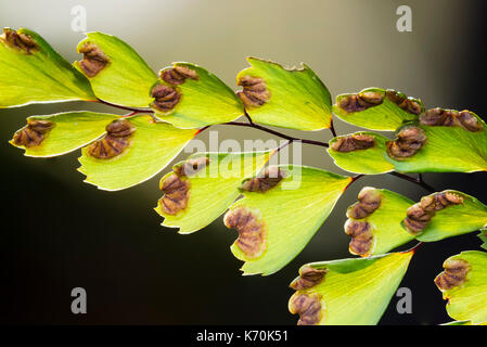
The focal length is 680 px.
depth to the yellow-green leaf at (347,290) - 5.9 centimetres
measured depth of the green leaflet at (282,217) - 5.9 centimetres
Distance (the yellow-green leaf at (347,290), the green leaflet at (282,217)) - 0.8 centimetres
